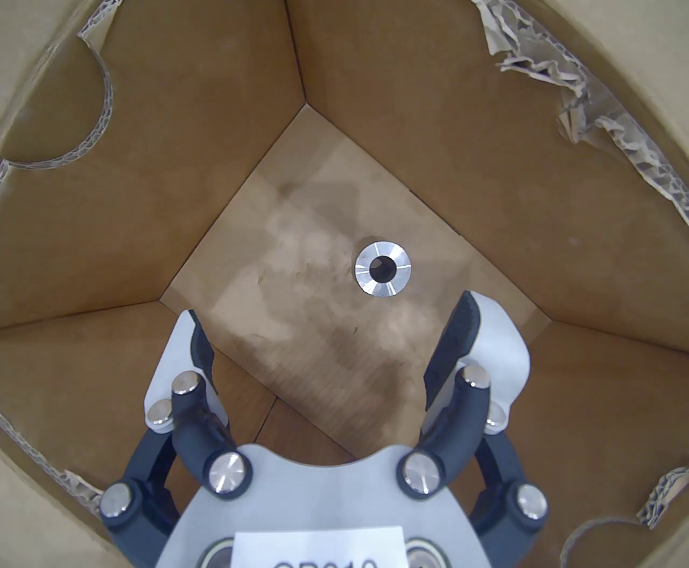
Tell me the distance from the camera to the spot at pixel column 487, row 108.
Approximately 9.4 centimeters
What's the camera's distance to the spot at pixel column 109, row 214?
Approximately 13.2 centimeters
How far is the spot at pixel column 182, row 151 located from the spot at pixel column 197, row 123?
Approximately 1.8 centimeters
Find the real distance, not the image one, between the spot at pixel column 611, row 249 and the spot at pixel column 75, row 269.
Approximately 26.7 centimeters
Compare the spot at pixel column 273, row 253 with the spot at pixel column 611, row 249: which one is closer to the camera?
The spot at pixel column 611, row 249
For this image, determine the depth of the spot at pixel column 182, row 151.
Approximately 14.4 centimeters
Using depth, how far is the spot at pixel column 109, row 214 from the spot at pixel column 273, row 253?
Approximately 11.7 centimeters
